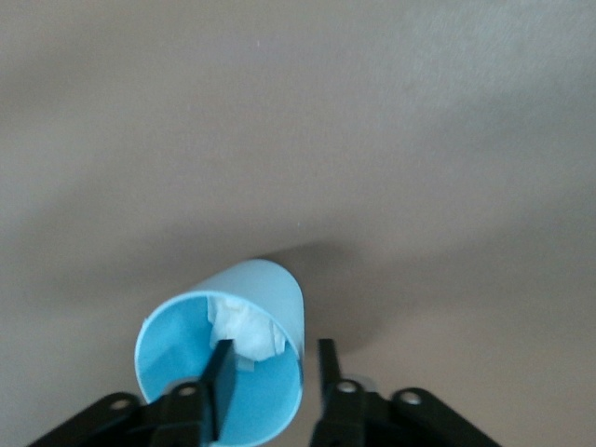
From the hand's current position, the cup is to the left.
